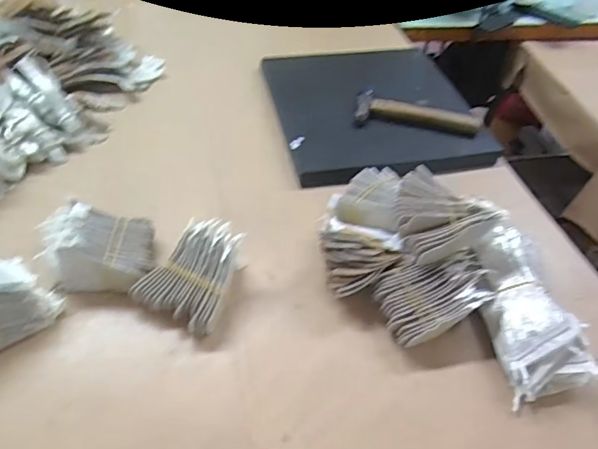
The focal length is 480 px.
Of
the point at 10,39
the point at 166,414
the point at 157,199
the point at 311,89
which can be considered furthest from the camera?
the point at 311,89

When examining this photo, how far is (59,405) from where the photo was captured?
42.3 cm

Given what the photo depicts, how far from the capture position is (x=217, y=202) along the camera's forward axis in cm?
60.7

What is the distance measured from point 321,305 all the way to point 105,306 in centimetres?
22.9

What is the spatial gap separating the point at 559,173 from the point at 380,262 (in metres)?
1.12

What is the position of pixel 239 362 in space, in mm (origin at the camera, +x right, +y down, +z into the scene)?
(-59, 137, 474)

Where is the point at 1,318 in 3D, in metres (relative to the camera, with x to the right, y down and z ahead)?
(-0.274, 0.087, 0.439)

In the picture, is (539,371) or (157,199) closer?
(539,371)

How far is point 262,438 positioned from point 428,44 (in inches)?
41.67

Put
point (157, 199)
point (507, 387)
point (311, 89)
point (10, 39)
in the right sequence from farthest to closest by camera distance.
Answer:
point (311, 89), point (10, 39), point (157, 199), point (507, 387)

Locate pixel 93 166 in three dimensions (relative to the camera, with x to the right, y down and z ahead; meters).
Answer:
(-0.271, -0.076, 0.629)

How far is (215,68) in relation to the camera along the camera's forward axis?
2.678 feet

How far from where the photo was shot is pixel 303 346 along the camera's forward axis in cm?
49.2

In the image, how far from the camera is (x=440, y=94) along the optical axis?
0.79 metres

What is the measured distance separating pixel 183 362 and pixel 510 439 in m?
0.31

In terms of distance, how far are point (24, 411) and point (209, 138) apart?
0.42 meters

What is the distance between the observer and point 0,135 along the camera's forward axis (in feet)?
1.97

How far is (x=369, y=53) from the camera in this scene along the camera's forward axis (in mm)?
853

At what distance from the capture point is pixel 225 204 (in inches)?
23.86

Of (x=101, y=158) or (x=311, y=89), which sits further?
(x=311, y=89)

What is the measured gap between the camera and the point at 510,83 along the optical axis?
3.534 feet

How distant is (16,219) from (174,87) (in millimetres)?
334
